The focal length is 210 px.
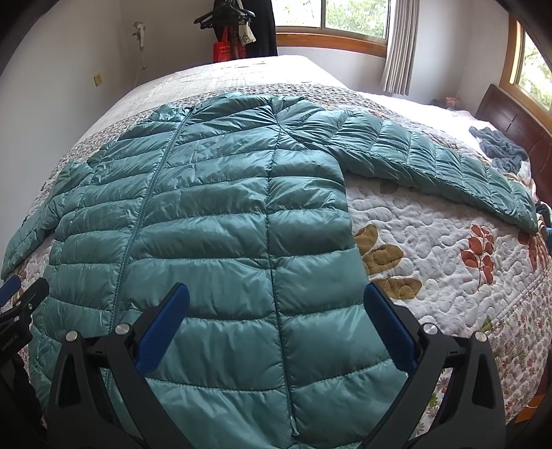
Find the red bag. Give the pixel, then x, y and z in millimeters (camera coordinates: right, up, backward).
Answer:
(226, 50), at (-383, 1323, -1130)

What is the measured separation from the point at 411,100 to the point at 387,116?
217.8 centimetres

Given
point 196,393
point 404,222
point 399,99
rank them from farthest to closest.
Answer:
point 399,99 → point 404,222 → point 196,393

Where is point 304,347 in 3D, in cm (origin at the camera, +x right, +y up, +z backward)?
(1.7, -7.7, -11.9)

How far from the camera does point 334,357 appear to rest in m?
0.114

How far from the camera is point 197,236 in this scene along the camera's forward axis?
173 mm

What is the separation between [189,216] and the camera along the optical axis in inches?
7.45

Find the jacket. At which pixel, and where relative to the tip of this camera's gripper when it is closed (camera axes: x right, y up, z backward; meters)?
(214, 225), offset (-0.057, 0.039, -0.050)

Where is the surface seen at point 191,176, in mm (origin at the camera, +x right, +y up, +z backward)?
(-100, 59, -224)

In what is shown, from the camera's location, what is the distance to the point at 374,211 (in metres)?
0.216

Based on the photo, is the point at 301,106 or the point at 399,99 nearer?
the point at 301,106

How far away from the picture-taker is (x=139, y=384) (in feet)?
0.123

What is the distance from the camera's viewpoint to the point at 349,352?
0.379 feet

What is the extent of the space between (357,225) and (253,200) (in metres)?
0.106

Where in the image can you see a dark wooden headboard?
(511, 114)

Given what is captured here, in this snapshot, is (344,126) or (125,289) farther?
(344,126)

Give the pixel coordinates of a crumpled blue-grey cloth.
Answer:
[500, 147]

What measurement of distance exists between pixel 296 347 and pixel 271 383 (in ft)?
0.097

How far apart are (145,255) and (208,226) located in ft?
0.219

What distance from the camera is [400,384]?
9.6 cm

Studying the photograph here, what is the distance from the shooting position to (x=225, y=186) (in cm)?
20.9
